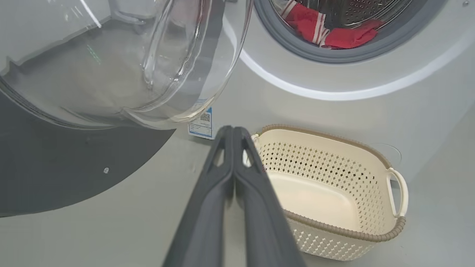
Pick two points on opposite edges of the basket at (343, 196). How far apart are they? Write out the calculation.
Real size ≈ 23.9 cm
Edges: (316, 132), (367, 251)
Size in the image = √((367 − 316)² + (251 − 132)²) = 129 px
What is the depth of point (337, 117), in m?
0.540
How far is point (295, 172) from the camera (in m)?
0.619
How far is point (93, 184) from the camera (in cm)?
25.1
